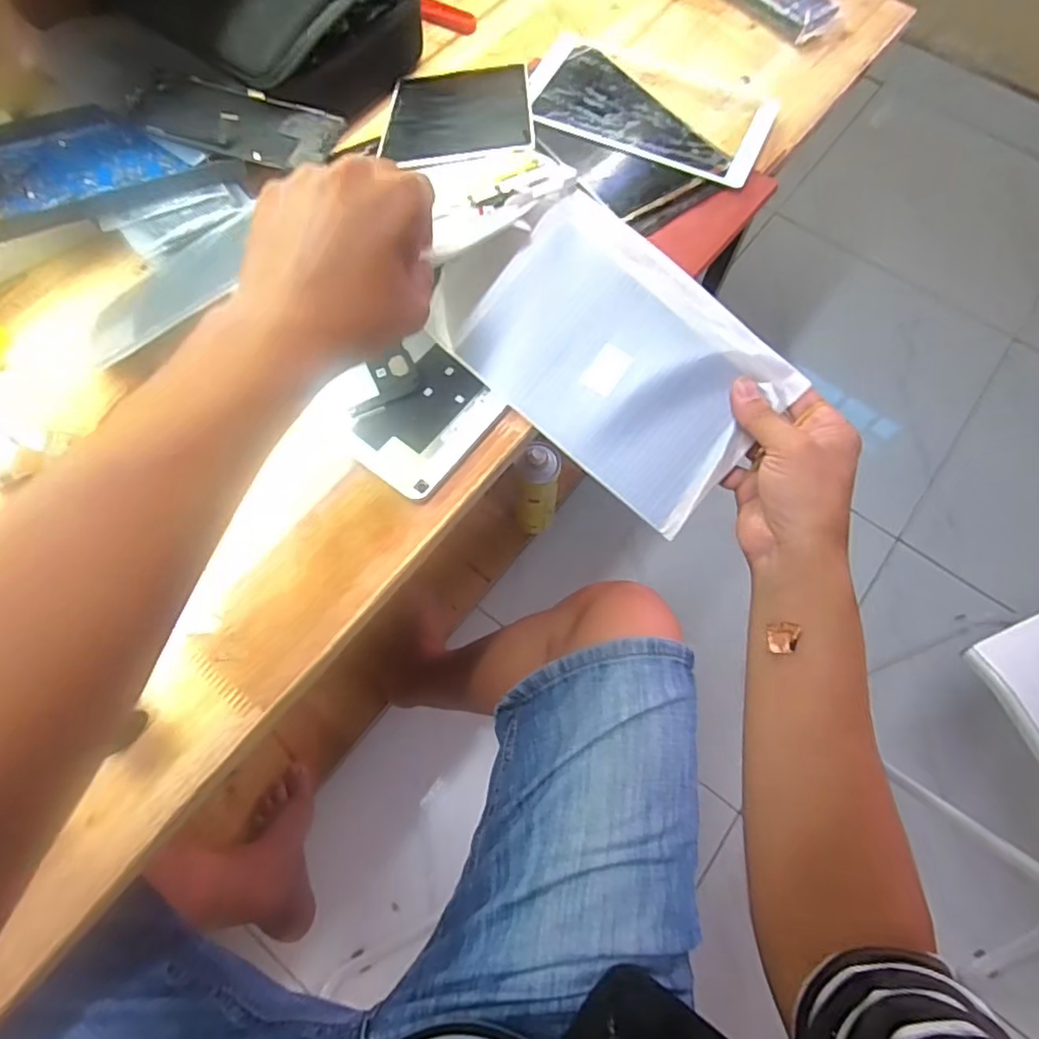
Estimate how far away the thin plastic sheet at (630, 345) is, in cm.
38.3
